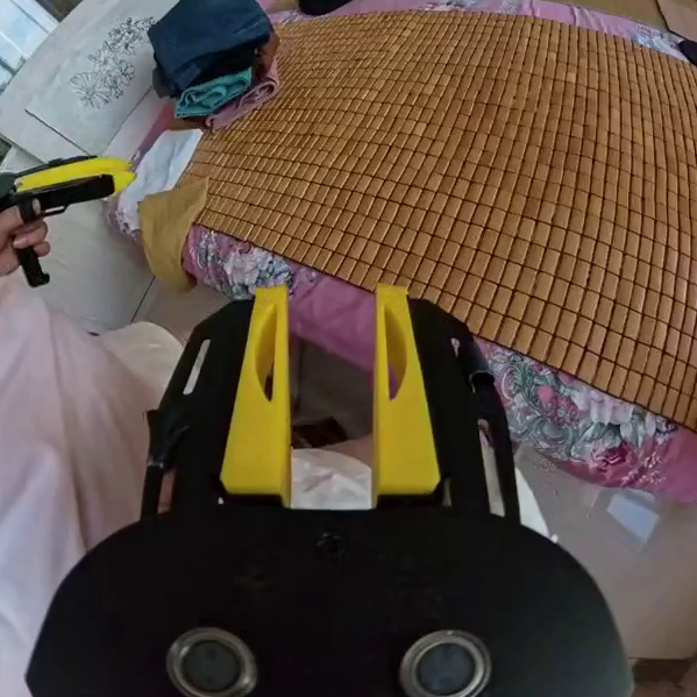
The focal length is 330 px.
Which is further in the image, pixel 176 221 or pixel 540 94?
pixel 176 221

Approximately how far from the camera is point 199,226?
2.283ft

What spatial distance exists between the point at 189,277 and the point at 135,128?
74.0 centimetres

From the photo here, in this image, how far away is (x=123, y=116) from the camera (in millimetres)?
813

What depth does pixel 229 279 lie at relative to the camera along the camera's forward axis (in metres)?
0.644

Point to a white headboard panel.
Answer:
(130, 4)

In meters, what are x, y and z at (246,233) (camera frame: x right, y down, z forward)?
(-0.215, -0.237, 0.634)

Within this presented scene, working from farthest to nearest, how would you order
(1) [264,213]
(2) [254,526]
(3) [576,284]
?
(1) [264,213] > (3) [576,284] > (2) [254,526]

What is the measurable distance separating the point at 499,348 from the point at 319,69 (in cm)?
82.9

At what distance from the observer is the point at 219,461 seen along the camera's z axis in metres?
0.067

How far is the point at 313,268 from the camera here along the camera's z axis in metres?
0.564

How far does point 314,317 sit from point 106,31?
1250mm

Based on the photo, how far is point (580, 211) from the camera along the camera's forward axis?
41.1 centimetres

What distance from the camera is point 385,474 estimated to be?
0.067 metres

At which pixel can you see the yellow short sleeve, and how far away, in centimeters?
(171,225), 73.7 centimeters

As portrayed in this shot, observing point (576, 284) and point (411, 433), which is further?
point (576, 284)

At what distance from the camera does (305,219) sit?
585 millimetres

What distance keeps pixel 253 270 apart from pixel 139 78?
998 millimetres

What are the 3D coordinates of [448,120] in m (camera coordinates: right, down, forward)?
(0.202, -0.428, 0.513)
